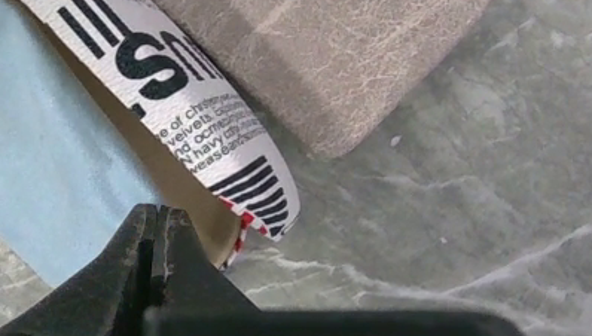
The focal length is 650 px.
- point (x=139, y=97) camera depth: 5.2 in
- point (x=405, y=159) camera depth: 8.4 in
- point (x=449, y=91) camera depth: 8.4 in
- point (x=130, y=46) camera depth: 5.2 in
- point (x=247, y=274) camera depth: 8.5 in
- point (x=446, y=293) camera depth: 8.6 in
